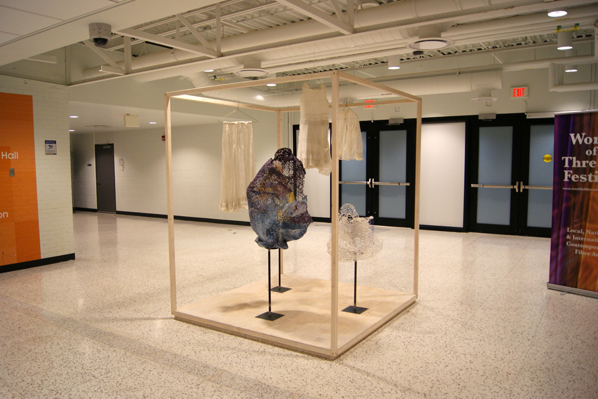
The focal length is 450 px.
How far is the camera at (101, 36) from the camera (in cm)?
330.3
